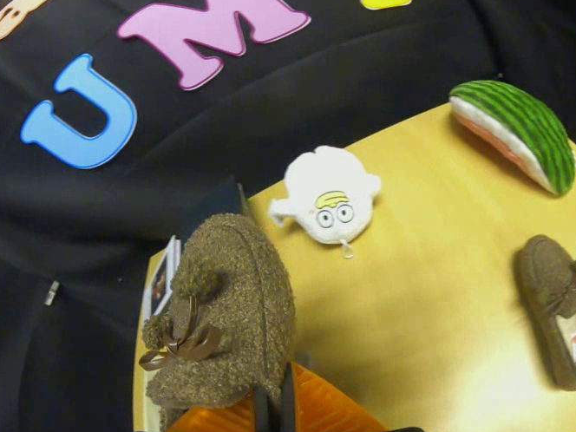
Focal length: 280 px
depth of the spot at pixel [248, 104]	65.7 cm
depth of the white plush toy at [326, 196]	44.9 cm
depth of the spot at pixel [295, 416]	7.8 cm
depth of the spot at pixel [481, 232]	36.4 cm
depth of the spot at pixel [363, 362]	33.8 cm
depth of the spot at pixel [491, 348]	25.2 cm
